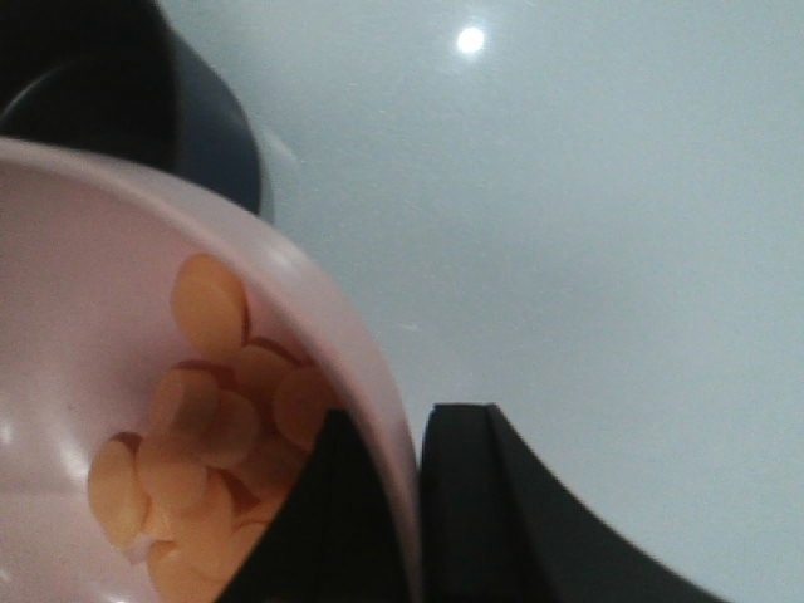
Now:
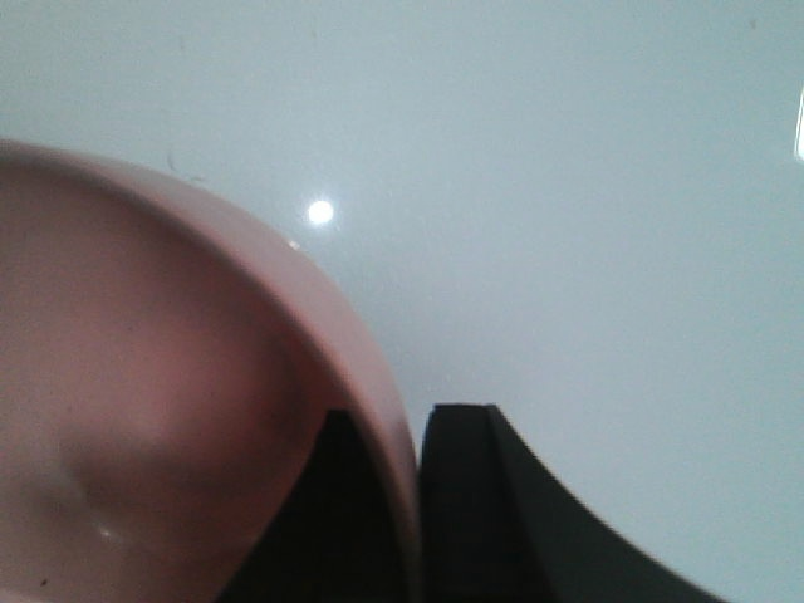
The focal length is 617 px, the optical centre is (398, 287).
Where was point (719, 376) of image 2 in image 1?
out of view
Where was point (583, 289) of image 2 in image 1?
out of view
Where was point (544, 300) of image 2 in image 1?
out of view
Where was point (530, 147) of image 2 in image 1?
out of view
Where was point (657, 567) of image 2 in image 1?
on the gripper
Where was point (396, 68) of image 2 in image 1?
out of view
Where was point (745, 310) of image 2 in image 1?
out of view
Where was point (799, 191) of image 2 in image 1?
out of view
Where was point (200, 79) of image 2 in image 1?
out of view
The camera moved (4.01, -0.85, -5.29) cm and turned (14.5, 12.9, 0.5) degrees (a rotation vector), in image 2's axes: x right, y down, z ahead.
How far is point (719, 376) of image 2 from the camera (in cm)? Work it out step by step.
Same point in image 1: out of view, so can't triangulate
Depth ≈ 34.6 cm
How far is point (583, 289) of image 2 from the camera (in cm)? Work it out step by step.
Same point in image 1: out of view, so can't triangulate
Depth ≈ 36.2 cm
